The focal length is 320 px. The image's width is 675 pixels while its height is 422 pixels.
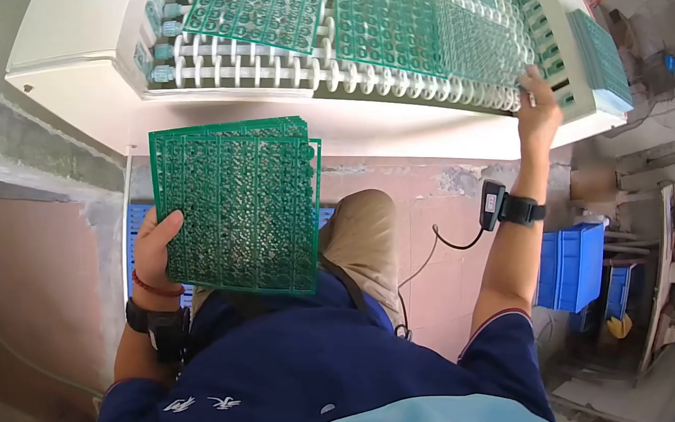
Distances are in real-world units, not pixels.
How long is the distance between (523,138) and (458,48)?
0.541 ft

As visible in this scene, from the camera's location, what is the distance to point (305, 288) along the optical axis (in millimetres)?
332

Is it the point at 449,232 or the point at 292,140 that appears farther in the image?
the point at 449,232

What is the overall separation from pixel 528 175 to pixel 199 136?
41.1cm

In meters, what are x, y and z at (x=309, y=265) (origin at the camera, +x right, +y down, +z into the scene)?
(-0.028, 0.057, 0.325)

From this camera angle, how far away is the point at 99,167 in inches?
33.12

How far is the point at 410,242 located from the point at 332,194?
1.357 feet

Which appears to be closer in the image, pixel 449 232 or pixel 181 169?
pixel 181 169

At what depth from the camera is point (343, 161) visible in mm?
1308

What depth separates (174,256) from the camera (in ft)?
1.014

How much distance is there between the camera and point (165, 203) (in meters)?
0.297

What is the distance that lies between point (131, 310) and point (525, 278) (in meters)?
0.507

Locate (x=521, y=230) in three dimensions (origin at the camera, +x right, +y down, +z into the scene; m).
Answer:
(0.253, 0.035, 0.378)

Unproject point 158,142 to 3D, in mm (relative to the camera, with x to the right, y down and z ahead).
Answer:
(-187, -69, 285)

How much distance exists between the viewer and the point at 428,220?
4.584 ft

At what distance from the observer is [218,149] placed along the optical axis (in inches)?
11.46

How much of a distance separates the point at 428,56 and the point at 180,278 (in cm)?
43.0

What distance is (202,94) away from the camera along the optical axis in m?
0.311

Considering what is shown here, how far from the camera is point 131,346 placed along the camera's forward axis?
0.972ft

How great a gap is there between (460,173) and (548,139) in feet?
3.906
